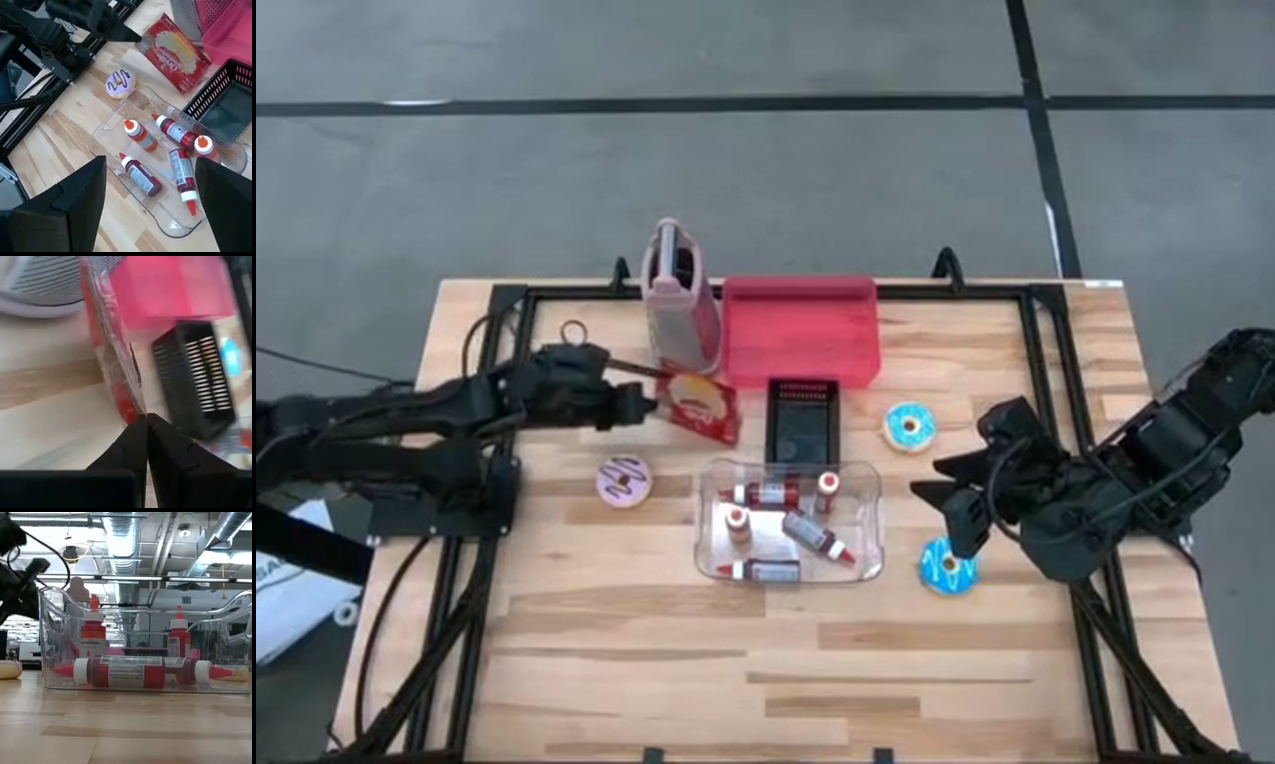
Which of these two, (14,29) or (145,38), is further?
(14,29)

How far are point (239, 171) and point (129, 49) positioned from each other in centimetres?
45.5

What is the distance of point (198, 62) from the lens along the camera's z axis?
503 mm

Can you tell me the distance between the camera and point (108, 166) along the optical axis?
528 mm

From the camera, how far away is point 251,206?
0.209 feet

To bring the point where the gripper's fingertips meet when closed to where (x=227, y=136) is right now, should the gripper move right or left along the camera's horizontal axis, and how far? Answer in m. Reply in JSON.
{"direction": "right", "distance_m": 0.182}

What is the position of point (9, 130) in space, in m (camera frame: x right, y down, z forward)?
(-0.374, 0.015, 0.732)

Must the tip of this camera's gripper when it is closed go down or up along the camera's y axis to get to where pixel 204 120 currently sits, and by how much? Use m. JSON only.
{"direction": "up", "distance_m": 0.031}

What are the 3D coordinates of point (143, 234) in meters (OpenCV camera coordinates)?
(0.034, 0.207, 0.429)

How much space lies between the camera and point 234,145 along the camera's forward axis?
1.206ft

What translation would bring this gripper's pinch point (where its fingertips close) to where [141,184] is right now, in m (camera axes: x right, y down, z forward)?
(0.018, 0.094, 0.330)

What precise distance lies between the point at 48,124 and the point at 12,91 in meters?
1.050

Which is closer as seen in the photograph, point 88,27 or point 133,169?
point 88,27

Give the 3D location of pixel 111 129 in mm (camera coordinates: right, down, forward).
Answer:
(-36, 8, 573)

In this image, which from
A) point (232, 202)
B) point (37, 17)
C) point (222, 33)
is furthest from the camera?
point (37, 17)

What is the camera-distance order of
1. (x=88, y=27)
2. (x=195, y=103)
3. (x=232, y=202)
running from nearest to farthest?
(x=232, y=202), (x=88, y=27), (x=195, y=103)

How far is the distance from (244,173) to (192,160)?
0.301ft

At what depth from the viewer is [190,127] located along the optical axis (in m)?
0.430

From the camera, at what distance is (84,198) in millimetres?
71

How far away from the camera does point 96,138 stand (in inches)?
22.87

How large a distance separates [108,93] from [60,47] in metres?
0.199

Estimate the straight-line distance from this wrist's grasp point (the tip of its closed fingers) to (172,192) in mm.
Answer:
356

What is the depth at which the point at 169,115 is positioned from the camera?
19.37 inches

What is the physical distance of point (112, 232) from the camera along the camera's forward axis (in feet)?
1.508

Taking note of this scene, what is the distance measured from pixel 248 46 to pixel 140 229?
45.3 centimetres

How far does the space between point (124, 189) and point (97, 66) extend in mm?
394

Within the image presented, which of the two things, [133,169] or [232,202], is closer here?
[232,202]
